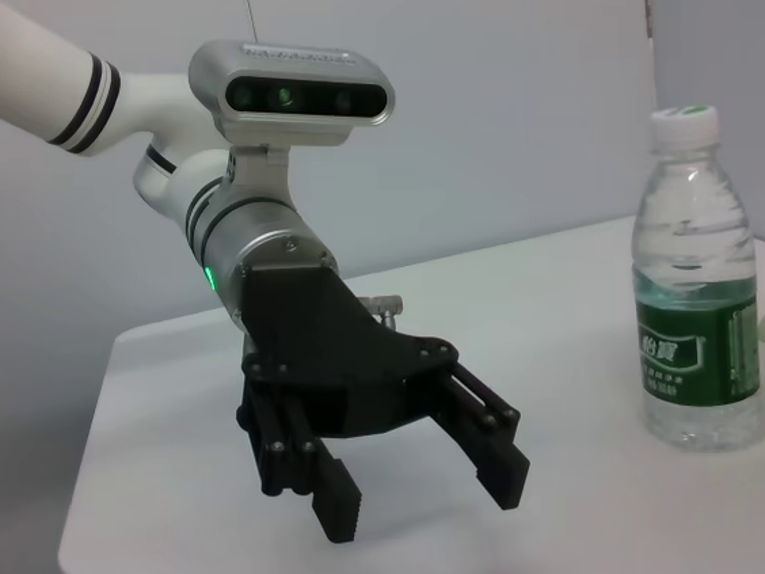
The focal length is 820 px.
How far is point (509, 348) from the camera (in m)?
0.613
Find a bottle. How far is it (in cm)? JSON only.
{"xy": [693, 255], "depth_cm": 40.9}
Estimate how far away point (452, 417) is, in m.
0.344
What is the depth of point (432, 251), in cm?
87.7
